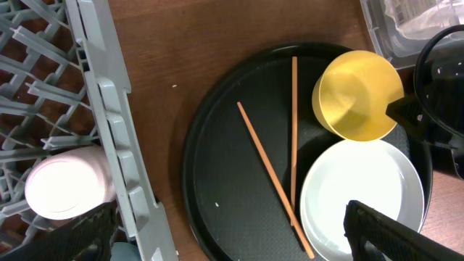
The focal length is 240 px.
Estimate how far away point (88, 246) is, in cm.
7.8
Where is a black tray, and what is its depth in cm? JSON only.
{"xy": [235, 213], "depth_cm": 32.7}
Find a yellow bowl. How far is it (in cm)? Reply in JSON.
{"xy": [358, 86], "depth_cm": 34.9}
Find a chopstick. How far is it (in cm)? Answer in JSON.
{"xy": [303, 239], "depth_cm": 32.6}
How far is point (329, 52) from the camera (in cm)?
33.9
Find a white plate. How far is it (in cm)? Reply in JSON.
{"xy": [363, 171], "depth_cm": 34.9}
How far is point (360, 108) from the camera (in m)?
0.350
